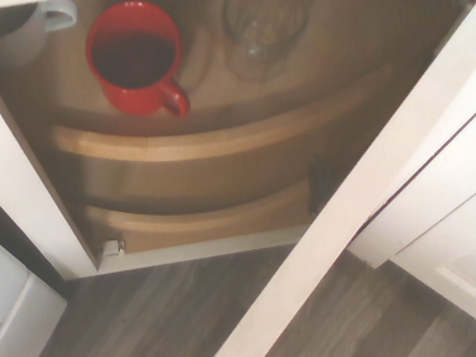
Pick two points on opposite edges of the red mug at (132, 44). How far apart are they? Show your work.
Actual size ≈ 10.6 cm
Endpoints: (127, 1), (142, 114)
Apparent size = √((142 − 127)² + (114 − 1)²) = 114 px
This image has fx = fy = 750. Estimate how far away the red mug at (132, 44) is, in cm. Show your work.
Depth = focal length × actual size / apparent size = 750 × 10.6 / 114 = 69.7 cm
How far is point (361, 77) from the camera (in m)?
0.762
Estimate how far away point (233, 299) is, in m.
1.171
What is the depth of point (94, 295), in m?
1.181
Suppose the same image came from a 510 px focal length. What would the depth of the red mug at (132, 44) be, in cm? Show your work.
Depth = focal length × actual size / apparent size = 510 × 10.6 / 114 = 47.4 cm
